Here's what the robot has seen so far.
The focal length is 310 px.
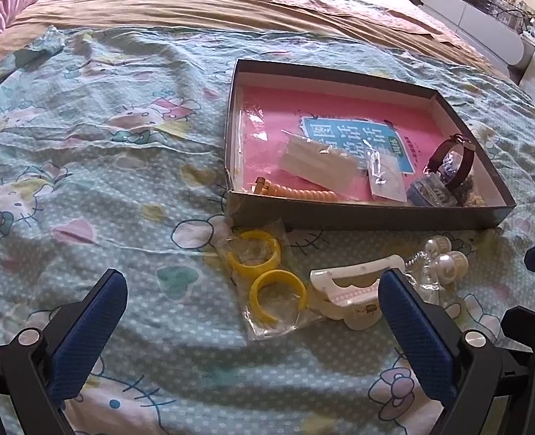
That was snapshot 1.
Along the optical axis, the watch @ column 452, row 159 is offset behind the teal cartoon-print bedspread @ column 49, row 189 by 3.0 in.
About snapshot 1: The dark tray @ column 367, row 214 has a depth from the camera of 9.4 in.
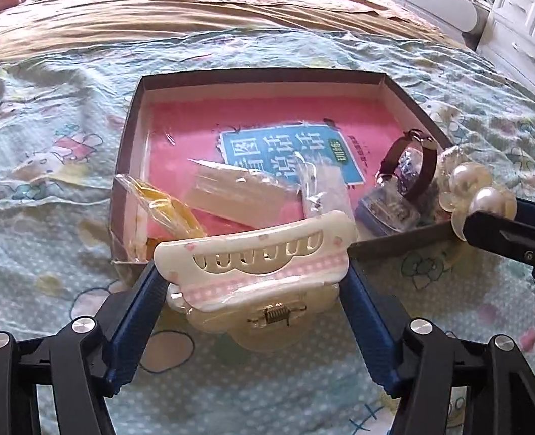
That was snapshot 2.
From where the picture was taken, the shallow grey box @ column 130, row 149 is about 9.2 in away.
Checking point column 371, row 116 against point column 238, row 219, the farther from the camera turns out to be point column 371, row 116.
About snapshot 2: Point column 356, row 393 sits 6.2 in from the camera.
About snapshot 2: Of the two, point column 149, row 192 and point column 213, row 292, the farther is point column 149, row 192.
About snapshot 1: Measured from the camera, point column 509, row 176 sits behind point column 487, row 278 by 4.1 in.
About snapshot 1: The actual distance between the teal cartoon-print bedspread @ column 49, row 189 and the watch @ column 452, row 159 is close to 16.6 in.
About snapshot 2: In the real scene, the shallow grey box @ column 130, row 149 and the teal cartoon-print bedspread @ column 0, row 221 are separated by 5.4 in, point to point.
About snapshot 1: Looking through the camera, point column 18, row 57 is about 14.6 in away.
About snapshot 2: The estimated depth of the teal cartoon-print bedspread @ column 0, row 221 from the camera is 7.6 in.
